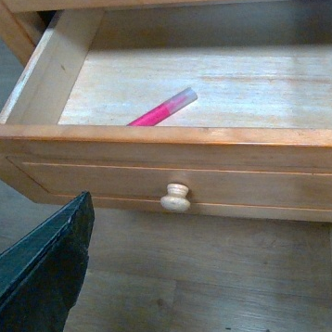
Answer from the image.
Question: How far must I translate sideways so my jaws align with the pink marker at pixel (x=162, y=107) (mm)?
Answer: left 55mm

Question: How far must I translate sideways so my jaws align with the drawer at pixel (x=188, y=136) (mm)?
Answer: left 21mm

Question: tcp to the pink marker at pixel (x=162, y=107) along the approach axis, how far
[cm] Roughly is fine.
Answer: 26cm

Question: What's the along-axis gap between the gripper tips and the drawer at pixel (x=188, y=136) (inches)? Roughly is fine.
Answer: 5in

